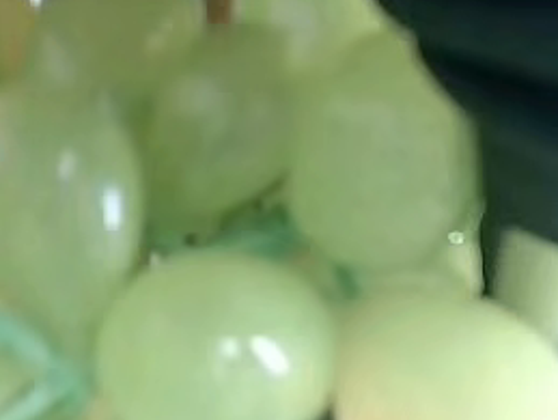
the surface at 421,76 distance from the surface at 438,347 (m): 0.03
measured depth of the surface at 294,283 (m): 0.08
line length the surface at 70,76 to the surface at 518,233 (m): 0.06
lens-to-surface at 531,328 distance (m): 0.08
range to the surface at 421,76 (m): 0.08
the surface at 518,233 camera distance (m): 0.08
